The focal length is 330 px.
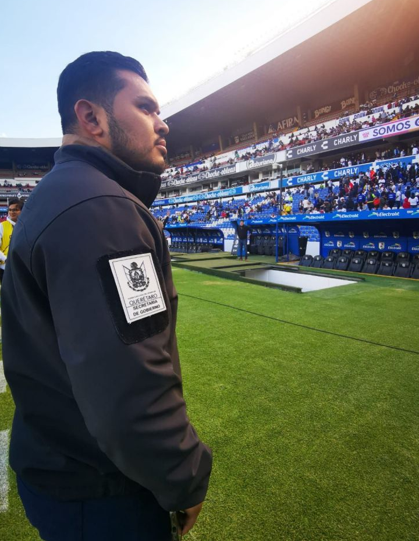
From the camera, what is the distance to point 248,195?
3119cm

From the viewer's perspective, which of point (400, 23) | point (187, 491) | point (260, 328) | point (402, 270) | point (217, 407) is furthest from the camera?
point (400, 23)

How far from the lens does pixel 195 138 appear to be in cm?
4628

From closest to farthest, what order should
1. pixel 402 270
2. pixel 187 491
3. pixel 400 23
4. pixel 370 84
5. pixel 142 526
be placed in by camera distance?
1. pixel 187 491
2. pixel 142 526
3. pixel 402 270
4. pixel 400 23
5. pixel 370 84

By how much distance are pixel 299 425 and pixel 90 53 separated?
9.13ft

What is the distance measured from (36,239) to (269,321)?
5153 millimetres

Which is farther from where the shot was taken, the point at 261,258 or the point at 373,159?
the point at 373,159

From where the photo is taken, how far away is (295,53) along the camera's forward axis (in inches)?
945

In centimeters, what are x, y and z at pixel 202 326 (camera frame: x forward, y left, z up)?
(542, 11, -91)

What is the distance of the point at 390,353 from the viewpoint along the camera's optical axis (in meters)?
4.13

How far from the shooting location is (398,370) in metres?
3.67

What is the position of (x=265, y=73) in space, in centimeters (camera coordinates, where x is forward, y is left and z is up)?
(2691, -461, 1621)

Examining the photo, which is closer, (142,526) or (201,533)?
(142,526)

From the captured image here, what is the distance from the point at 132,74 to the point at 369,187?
689 inches

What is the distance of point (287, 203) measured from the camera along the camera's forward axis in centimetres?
2235

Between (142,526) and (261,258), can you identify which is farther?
(261,258)

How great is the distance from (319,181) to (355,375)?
22.7 metres

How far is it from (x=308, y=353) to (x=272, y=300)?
307cm

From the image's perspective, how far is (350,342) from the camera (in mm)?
4515

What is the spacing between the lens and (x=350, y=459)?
2324mm

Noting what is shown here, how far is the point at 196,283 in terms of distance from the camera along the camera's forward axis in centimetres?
988

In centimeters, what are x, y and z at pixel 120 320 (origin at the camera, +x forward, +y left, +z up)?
(69, 18, -10)

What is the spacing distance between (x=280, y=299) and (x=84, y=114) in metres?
6.61
